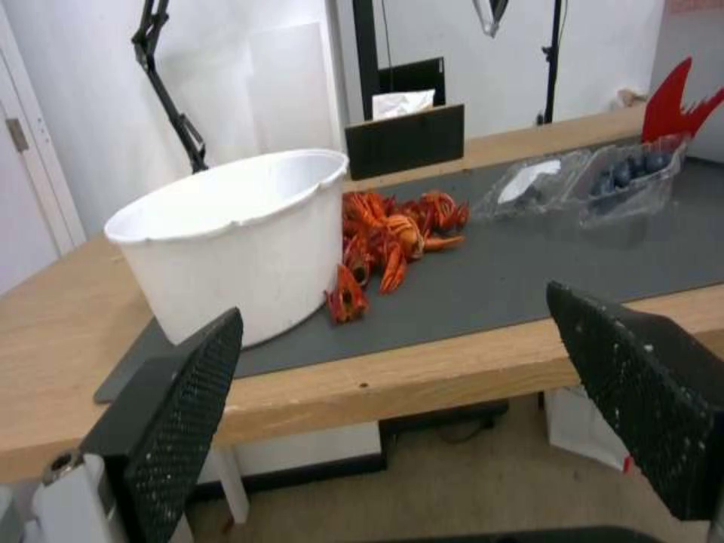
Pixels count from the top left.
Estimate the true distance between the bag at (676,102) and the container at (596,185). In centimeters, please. It's about 19.1 centimeters.
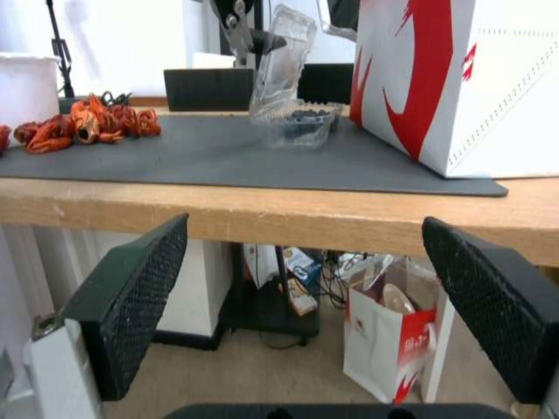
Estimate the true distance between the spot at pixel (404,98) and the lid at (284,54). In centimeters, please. It's about 14.3 centimeters.
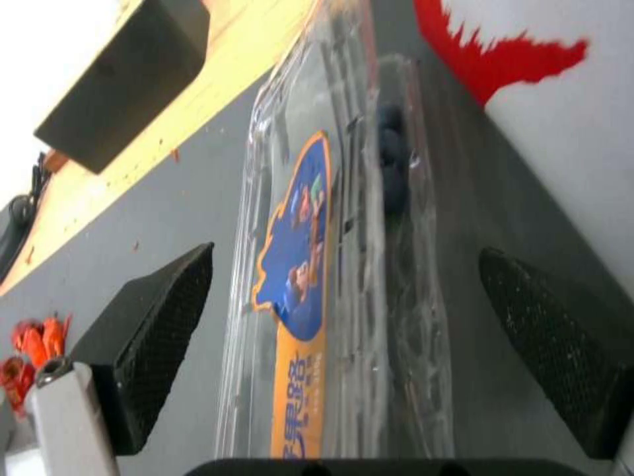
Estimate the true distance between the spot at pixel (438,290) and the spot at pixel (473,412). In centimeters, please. It's about 4.1 centimeters.
